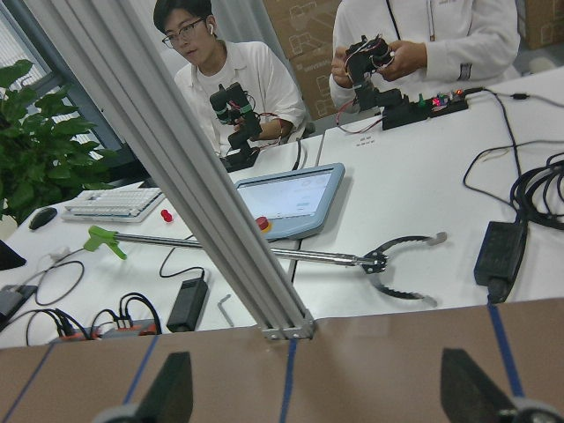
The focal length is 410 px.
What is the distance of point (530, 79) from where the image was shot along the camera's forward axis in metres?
0.929

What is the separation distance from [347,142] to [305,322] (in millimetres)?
626

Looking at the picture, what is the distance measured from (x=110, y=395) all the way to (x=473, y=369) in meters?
0.593

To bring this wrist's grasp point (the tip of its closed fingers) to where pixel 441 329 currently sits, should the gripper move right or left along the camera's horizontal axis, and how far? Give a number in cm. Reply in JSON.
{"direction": "right", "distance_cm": 16.7}

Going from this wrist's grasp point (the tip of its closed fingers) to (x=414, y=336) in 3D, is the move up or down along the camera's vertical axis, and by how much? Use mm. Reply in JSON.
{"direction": "down", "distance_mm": 86}

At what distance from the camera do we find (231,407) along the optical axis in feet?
1.625

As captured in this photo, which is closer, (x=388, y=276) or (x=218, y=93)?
(x=388, y=276)

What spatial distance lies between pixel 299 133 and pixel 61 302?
87.2 centimetres

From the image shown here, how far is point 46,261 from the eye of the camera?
1.195 m

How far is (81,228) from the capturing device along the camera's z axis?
1.278 meters

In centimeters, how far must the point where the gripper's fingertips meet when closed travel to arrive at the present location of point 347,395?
32.9

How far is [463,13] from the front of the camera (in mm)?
1180

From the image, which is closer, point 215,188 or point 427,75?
point 215,188

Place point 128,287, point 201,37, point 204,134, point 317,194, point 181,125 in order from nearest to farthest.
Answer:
point 181,125 → point 204,134 → point 317,194 → point 128,287 → point 201,37

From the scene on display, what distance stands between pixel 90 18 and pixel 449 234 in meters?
0.583

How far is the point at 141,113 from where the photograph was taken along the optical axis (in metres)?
0.350

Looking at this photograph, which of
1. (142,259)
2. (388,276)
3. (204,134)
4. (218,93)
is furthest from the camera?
(218,93)

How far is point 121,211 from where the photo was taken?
117.8 centimetres

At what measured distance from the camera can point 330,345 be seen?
0.505 meters

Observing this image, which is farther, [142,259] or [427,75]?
[427,75]

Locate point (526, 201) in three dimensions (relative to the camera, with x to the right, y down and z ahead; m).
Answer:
(0.383, -0.016, 0.646)

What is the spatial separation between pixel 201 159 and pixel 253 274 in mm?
151

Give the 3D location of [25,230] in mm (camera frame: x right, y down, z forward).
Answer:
(-926, 68, 1463)

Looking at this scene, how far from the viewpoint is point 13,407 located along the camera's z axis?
65.0 cm

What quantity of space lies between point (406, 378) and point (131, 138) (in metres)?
0.370

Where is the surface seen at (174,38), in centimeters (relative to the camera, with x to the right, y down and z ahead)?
(-34.3, -54.7, 129.1)

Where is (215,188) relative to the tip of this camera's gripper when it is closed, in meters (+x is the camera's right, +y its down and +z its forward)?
(-0.077, -0.080, 0.229)
